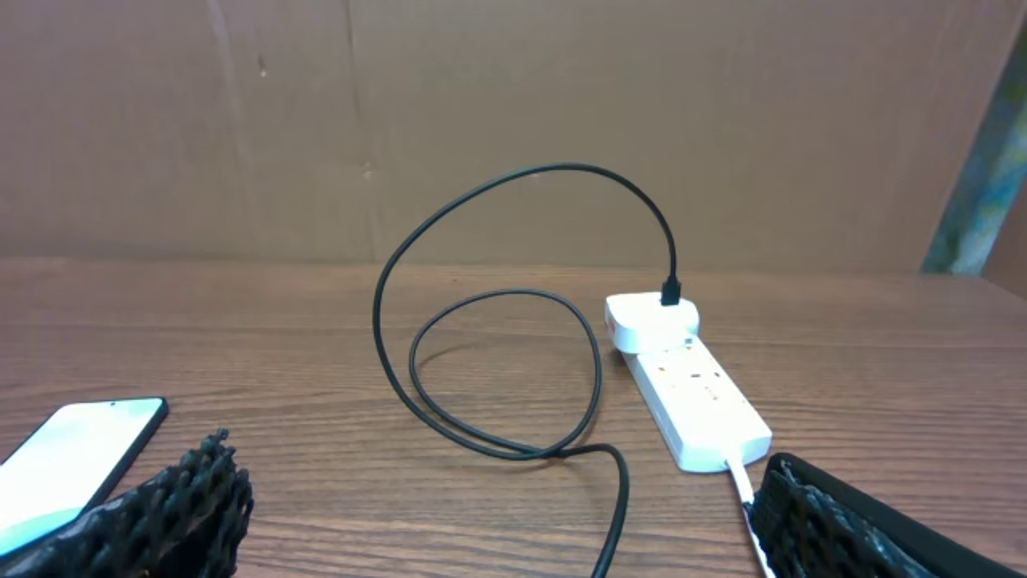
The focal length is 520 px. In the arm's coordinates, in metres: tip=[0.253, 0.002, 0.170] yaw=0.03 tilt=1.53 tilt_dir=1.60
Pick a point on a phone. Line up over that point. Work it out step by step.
Phone: at (61, 471)
Spot straight below the gripper: below the image
Error right in the image ~ -0.279 m
Error up in the image ~ 0.166 m
Image right, in the arm's axes = (cos(yaw), sin(yaw)) = (cos(0.03), sin(0.03)) = (1.000, 0.030)
Image up, in the arm's axes = (-sin(yaw), cos(yaw)) = (-0.030, 1.000)
Move = error right * image right + error up * image up = -0.279 * (1.000, 0.030) + 0.166 * (-0.030, 1.000) = (-0.284, 0.158) m
Goal = tip + move = (0.253, 0.002) + (-0.284, 0.158) = (-0.031, 0.160) m
Distance to move = sqrt((-0.284)**2 + 0.158**2) = 0.325 m
Lined up already (within 0.02 m)? 0.325 >= 0.02, so no
